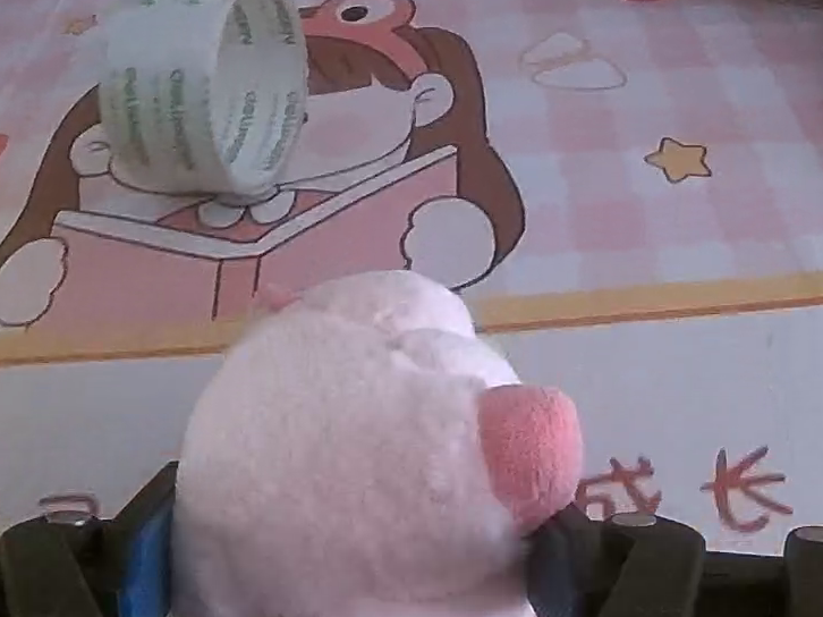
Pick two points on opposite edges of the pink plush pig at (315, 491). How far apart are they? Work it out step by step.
Real size ≈ 5.3 cm
Endpoints: (177, 485), (568, 502)
Size in the image = √((568 - 177)² + (502 - 485)²) = 391 px
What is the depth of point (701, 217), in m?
0.280
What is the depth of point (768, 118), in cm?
30.9
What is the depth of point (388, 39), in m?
0.384
